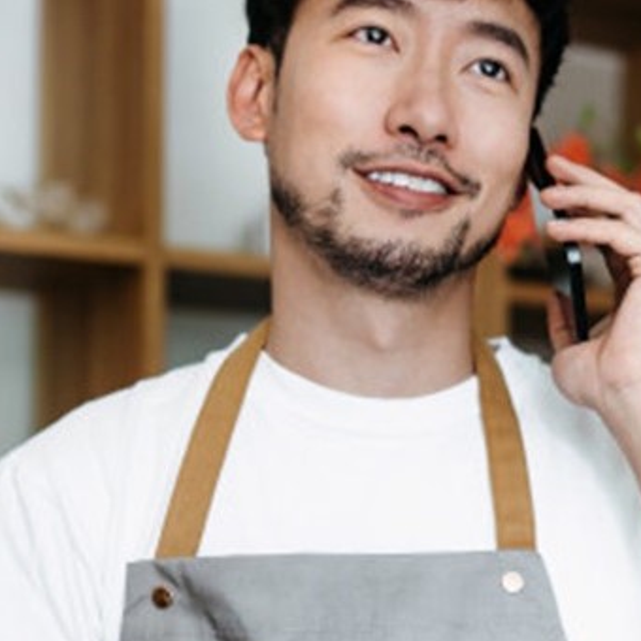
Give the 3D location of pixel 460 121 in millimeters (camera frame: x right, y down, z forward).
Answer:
(105, -148, 1550)

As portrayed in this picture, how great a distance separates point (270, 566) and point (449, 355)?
9.6 inches

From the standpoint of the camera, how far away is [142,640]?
1.44m

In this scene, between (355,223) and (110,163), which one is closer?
(355,223)

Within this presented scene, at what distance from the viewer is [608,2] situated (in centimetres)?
340

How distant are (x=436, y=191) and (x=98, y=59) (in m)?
1.56

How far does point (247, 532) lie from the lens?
1489mm

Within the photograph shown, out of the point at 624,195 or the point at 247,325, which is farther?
the point at 247,325

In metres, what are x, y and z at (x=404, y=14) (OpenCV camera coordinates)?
(0.06, -0.23, 1.58)

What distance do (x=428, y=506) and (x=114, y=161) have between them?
1538 millimetres

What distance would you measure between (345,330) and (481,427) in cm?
13

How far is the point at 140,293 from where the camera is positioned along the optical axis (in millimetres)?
2802

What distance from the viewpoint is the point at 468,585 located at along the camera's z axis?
56.3 inches

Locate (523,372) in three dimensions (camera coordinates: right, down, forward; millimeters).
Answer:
(161, 41, 1631)

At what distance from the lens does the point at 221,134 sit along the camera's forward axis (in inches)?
130

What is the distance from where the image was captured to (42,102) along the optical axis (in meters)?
3.16

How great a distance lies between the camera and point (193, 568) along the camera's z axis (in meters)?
1.44

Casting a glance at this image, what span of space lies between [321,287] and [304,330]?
4 centimetres

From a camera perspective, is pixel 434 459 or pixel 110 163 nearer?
pixel 434 459

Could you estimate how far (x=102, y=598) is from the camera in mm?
1477

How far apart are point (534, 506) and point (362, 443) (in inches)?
5.3
